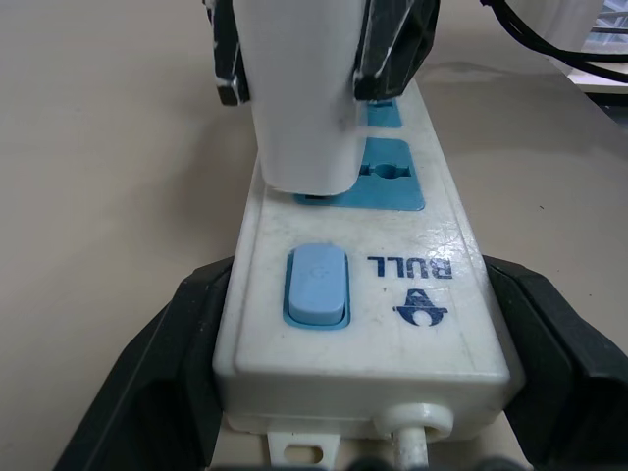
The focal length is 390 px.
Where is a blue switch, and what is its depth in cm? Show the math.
Pixel: (317, 291)
Endpoints: (287, 286), (347, 286)
Size in the image = 347 - 287 = 60 px
Real size ≈ 1.2 cm
Depth = focal length · real size / size in the image = 390 · 1.2 / 60 = 7.8 cm
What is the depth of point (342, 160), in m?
0.09
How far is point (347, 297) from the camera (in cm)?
8.0
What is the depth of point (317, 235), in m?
0.09
